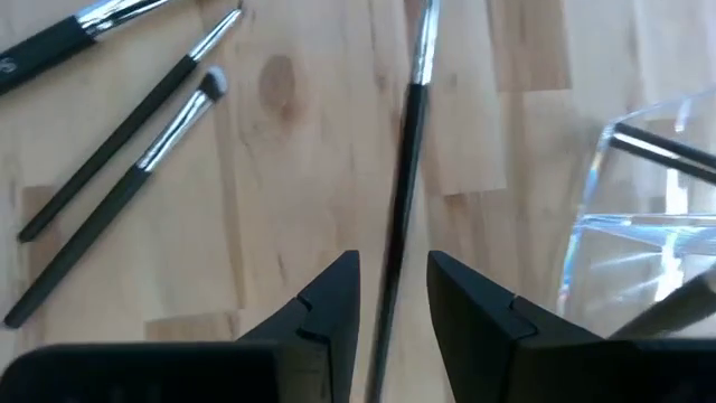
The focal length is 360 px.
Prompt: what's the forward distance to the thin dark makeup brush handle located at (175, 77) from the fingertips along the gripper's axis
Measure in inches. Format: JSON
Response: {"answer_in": 2.9}

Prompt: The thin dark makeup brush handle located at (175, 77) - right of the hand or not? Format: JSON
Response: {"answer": false}

